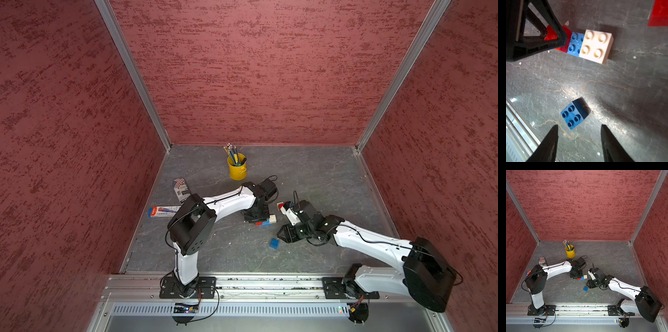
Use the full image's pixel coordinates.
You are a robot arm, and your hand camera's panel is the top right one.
Query: Which way is the small blue brick at pixel (574,114) from the fingertips, left or right, and how far?
Result: 7 mm left
Query: What's the forward offset of the small blue brick at pixel (574,114) from the fingertips along the tool axis?
A: 7 mm
B: 43 mm
C: 13 mm
D: 23 mm
Result: B
